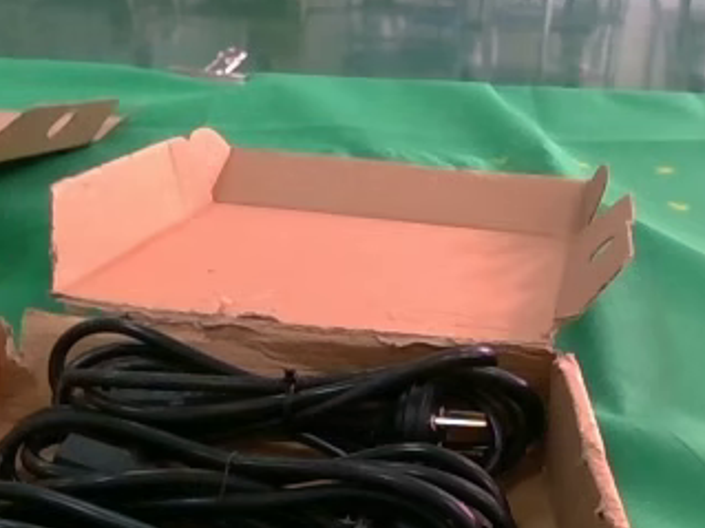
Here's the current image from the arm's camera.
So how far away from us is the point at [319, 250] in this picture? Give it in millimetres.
476
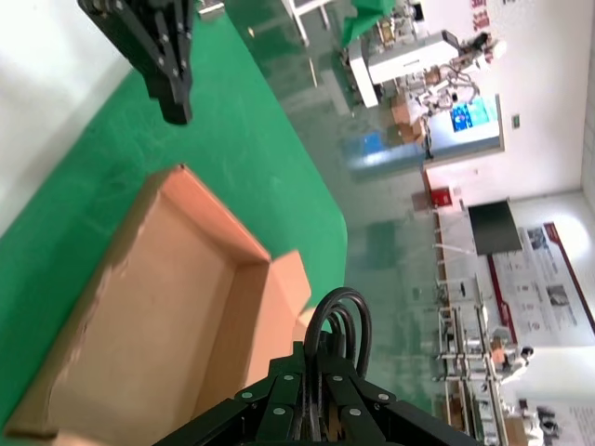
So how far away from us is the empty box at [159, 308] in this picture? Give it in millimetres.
370
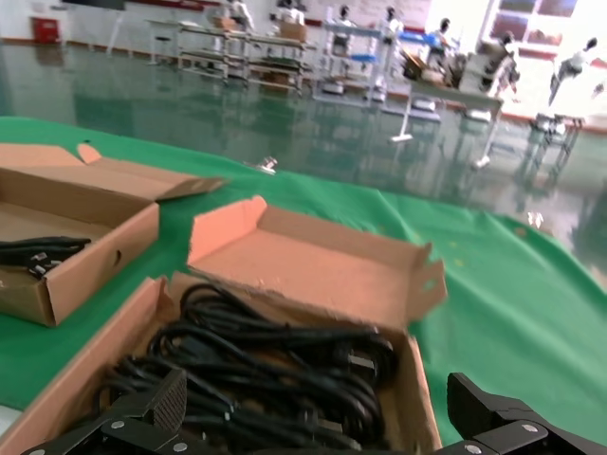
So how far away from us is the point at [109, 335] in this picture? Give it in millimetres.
277
